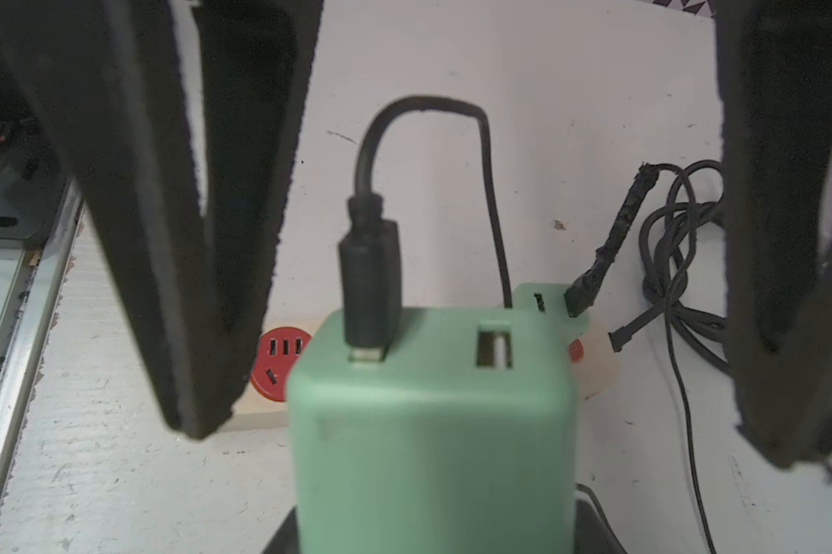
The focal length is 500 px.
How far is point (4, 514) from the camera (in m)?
0.221
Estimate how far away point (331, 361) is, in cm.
7.1
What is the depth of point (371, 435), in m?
0.068
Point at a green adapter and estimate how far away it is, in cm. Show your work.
Pixel: (432, 435)
Opposite edges: (294, 458), (574, 475)
Apparent size = √((574 − 294)² + (475 − 458)²) = 281 px
Actual size ≈ 3.8 cm
Distance = focal length × actual size / apparent size = 500 × 3.8 / 281 = 6.8 cm
